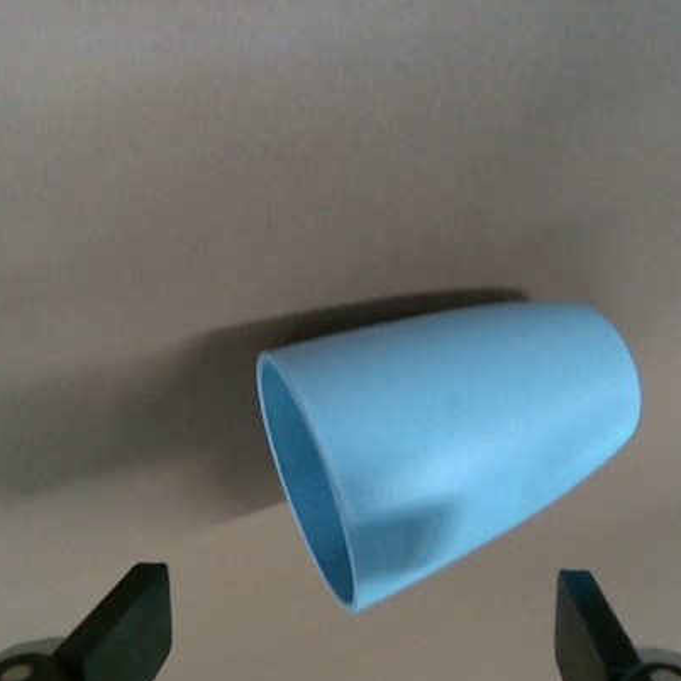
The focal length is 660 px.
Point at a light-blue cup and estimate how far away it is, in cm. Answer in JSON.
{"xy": [424, 434], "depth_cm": 17.0}
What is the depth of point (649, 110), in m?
0.214
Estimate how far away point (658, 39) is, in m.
0.201
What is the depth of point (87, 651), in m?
0.116
